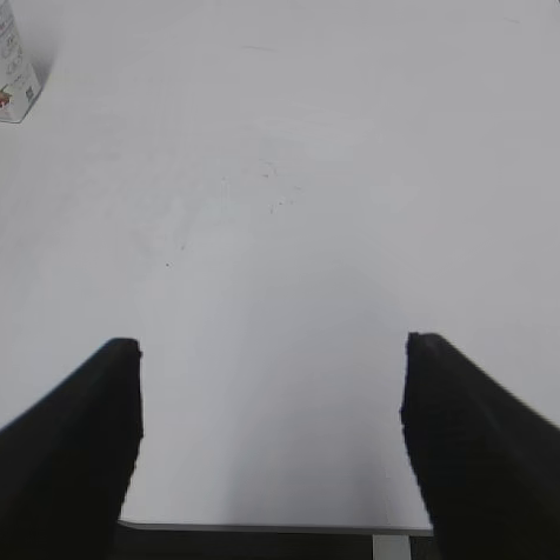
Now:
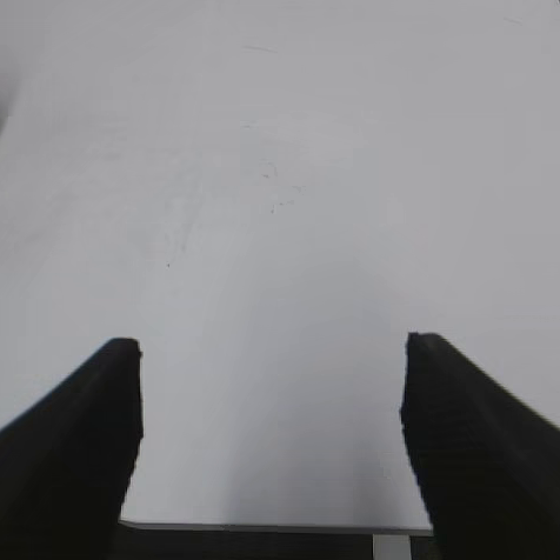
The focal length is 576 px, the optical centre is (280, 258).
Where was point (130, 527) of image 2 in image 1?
[129, 528]
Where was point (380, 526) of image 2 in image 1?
[380, 526]
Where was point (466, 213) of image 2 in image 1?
[466, 214]
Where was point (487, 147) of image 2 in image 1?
[487, 148]
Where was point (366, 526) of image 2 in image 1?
[366, 526]
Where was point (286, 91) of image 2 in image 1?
[286, 90]
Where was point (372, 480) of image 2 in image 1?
[371, 481]
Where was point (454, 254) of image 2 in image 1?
[454, 255]
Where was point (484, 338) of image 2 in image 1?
[483, 339]
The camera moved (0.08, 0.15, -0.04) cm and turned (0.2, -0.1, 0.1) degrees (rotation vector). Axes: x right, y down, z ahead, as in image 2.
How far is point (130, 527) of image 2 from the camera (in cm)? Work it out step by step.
Same point in image 1: (129, 528)
Lens distortion: small
Without the rotation = (129, 528) rotated by (-0.2, 0.1, -0.1) degrees = (130, 531)
Parallax in y = 531 − 527 = 4 px, too small to triangulate
Estimated depth ≈ 31.8 cm
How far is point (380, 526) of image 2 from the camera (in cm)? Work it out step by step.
Same point in image 1: (380, 526)
Lens distortion: small
Without the rotation = (380, 526) rotated by (-0.2, 0.1, -0.1) degrees = (382, 528)
Parallax in x = 382 − 380 = 2 px, too small to triangulate
Estimated depth ≈ 31.9 cm
